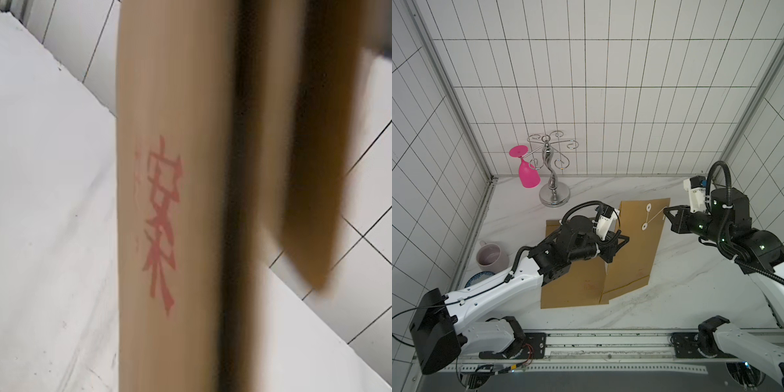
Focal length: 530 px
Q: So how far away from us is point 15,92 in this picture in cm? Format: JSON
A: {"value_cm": 62.3}
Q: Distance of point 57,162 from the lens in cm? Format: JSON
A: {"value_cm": 57.6}
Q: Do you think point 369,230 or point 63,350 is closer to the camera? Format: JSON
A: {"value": "point 63,350"}
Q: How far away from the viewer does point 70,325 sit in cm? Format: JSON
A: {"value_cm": 43.2}
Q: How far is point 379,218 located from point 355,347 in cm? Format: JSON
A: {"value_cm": 16.6}
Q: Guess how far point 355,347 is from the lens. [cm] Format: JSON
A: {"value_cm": 66.4}
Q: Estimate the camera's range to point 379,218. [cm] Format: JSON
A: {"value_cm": 60.8}
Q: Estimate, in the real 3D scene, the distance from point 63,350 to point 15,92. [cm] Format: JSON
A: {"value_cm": 32.2}
